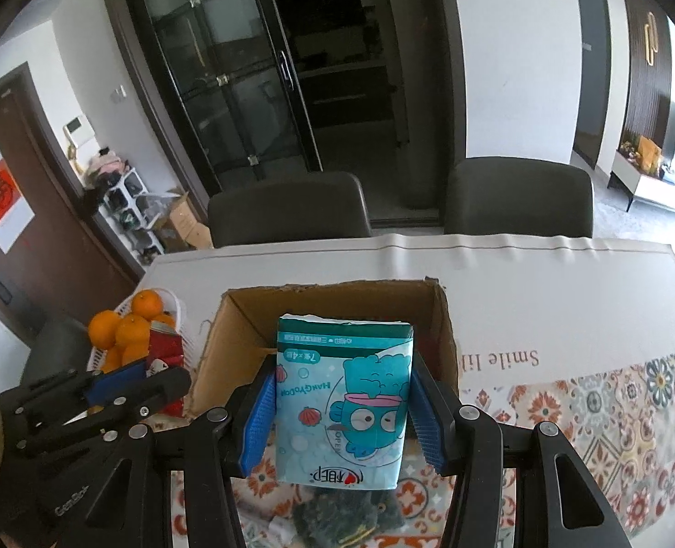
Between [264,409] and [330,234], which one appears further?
[330,234]

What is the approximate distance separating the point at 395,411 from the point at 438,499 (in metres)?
0.268

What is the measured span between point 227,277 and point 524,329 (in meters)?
0.561

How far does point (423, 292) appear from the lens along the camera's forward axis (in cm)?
27.0

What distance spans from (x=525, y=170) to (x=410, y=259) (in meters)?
0.325

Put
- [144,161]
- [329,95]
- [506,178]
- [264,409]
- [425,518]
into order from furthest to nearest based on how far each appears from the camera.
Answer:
[329,95], [144,161], [506,178], [425,518], [264,409]

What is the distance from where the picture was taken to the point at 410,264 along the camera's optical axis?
483 millimetres

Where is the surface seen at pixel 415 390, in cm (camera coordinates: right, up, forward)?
(2.7, -4.1, 9.1)

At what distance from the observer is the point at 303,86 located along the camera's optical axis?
102.51 inches

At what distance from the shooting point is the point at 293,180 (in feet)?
1.778

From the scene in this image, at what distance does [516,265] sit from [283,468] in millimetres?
489

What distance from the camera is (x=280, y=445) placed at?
0.095 m

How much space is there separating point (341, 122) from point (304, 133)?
1.894 meters

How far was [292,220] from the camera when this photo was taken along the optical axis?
577 mm

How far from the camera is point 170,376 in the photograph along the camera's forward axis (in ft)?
0.412

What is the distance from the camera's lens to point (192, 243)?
1.629 meters

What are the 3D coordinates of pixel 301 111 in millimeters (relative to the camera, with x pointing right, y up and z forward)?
(-178, 796, 1205)

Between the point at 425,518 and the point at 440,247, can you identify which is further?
the point at 440,247

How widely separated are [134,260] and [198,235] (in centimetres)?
62.1

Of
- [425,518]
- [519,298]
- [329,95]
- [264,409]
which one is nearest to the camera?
[264,409]

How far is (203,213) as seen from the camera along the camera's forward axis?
1.651 m

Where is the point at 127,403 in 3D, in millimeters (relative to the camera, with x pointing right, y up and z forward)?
(-97, -58, 93)

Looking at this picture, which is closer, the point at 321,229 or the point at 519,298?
the point at 519,298
